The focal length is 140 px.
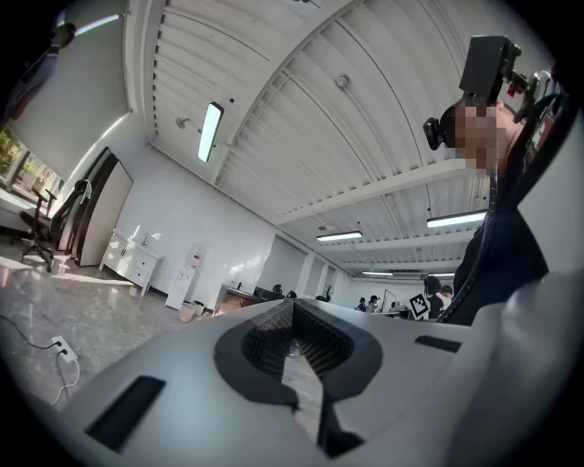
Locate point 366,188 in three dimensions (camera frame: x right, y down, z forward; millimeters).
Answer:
(1173, -705, 1959)

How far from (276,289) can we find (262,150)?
2.46 meters

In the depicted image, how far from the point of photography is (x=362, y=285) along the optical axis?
17.187 feet

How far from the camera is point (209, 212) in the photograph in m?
3.06

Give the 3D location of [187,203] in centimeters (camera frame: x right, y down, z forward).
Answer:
(-242.9, -68.4, 274.5)

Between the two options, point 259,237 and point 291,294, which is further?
point 259,237

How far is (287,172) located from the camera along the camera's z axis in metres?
2.33

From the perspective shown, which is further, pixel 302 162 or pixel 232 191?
pixel 232 191

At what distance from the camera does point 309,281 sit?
4.92 meters

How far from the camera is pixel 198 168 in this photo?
9.141ft

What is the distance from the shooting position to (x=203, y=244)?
2.88 m

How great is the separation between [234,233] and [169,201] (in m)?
1.76

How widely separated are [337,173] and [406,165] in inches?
39.68

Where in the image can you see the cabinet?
[136, 266]

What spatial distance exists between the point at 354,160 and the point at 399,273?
15.723 ft

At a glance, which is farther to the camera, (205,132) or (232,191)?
(232,191)

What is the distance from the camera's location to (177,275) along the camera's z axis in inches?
83.57

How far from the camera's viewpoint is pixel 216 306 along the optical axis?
2.66m
